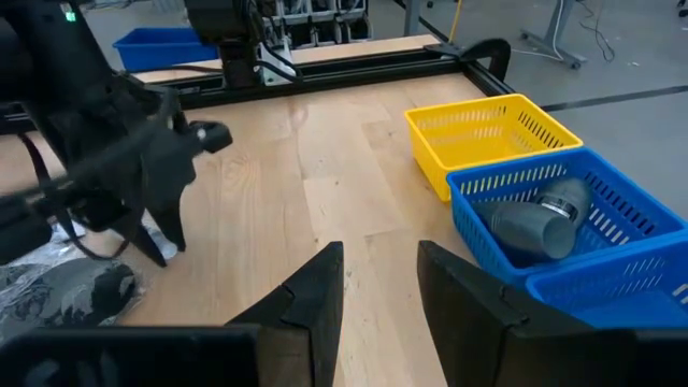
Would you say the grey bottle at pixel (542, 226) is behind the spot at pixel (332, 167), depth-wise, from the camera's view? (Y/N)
N
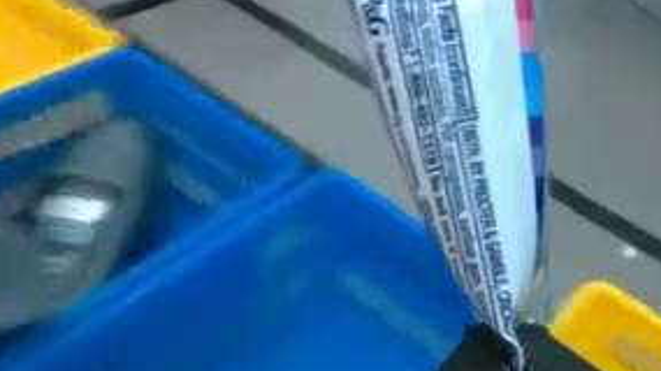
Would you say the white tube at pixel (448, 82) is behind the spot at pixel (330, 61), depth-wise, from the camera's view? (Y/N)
N
